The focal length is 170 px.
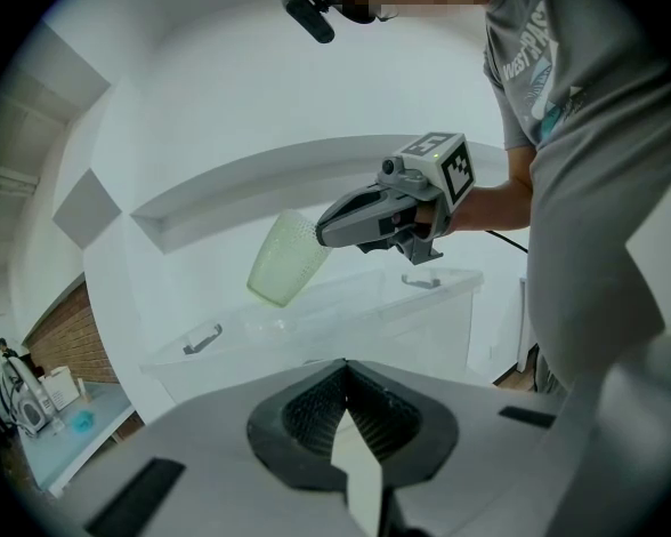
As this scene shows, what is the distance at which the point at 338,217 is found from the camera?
176mm

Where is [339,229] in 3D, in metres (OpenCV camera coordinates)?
(0.004, -0.038, 0.165)

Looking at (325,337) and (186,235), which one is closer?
(325,337)

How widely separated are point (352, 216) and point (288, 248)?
0.076 meters

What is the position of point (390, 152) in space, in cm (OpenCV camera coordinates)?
(22.0, -47.5, 60.8)

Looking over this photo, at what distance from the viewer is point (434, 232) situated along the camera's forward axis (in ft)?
0.568

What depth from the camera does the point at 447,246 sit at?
2.221 ft

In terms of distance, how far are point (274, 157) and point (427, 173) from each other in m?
0.511

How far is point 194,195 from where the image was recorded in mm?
519

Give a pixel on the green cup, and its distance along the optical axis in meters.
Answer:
(285,261), 0.188 meters

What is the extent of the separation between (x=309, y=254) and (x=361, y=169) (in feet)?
1.986

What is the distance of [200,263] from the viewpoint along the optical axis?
0.587 m

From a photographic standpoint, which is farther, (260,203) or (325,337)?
(260,203)

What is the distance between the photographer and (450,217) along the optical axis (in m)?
0.169

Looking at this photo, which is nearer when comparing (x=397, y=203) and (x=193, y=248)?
(x=397, y=203)

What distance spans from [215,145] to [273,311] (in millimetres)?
600

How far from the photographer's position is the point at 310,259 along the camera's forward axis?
188 millimetres

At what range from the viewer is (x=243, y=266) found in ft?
1.993
